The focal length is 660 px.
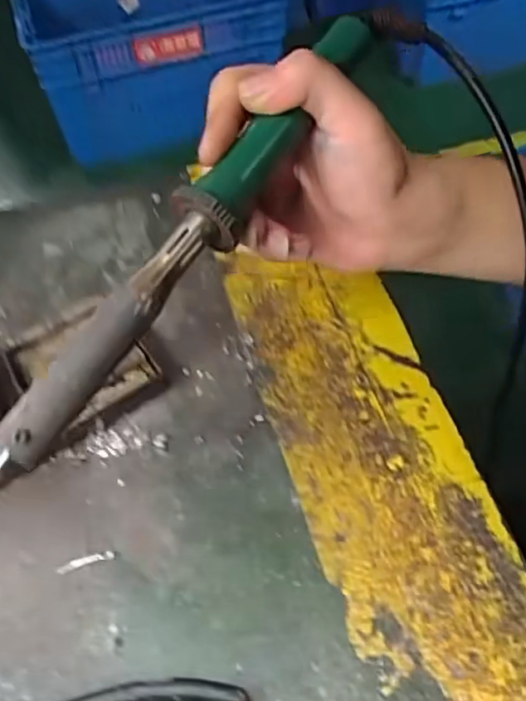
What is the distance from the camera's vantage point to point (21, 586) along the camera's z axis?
1.024ft

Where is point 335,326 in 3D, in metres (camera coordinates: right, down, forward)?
(0.043, -0.013, 0.388)

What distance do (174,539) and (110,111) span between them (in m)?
1.373

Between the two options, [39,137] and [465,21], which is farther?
[39,137]

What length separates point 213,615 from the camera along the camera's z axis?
295 mm

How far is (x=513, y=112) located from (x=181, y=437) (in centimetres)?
169.9

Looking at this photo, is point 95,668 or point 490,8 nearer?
point 95,668

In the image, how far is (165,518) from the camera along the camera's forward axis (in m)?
0.326

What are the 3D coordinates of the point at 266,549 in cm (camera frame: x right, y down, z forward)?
(0.2, 9.7, 31.2)

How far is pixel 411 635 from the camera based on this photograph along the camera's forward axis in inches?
11.19

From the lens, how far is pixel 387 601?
29.4 centimetres

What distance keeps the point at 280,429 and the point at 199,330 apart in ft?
0.276

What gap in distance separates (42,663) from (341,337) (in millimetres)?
228

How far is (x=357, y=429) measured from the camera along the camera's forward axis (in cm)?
34.7

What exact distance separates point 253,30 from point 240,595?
4.593 feet

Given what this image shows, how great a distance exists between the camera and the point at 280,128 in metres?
0.292

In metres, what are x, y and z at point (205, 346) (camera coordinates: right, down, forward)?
(-0.034, -0.002, 0.386)

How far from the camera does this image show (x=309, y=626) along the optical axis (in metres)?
0.289

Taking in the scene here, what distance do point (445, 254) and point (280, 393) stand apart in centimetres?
11.4

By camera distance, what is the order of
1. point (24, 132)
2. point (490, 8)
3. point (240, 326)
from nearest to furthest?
1. point (240, 326)
2. point (490, 8)
3. point (24, 132)

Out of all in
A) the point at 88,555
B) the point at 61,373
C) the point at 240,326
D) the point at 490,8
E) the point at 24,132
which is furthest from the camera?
the point at 24,132

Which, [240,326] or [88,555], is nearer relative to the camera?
[88,555]

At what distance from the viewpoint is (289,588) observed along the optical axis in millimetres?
300
